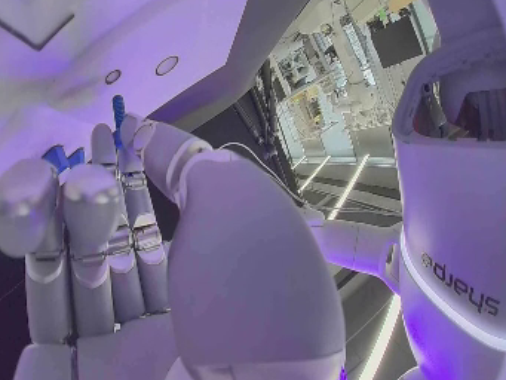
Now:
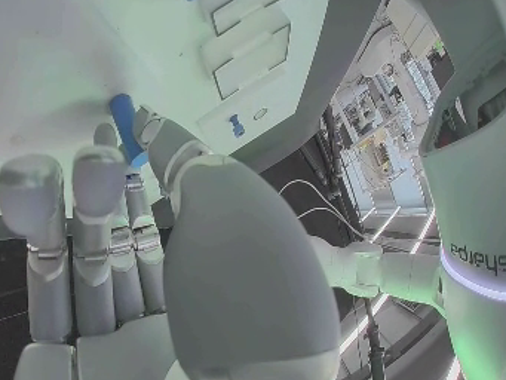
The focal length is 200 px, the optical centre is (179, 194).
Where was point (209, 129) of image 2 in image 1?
[78, 102]
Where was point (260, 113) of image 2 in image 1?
[166, 65]
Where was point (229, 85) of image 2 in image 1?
[43, 13]
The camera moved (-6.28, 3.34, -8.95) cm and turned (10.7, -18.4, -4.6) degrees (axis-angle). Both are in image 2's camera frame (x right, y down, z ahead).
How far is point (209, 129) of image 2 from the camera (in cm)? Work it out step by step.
Same point in image 1: (78, 102)
Lens distortion: too large to triangulate
Depth ≈ 24.7 cm
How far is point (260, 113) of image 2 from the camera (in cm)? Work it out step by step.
Same point in image 1: (166, 65)
Lens distortion: too large to triangulate
Depth ≈ 25.8 cm
